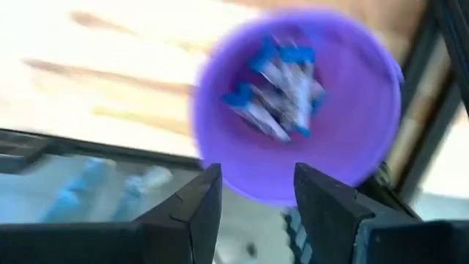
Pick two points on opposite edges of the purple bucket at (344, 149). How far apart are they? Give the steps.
Actual size ~ 14.6 cm
Edges: (195, 107), (399, 107)
Size in the image = 399 - 195 = 204 px
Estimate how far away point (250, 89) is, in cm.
25.5
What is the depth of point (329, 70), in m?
0.239
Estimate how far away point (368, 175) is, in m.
0.289
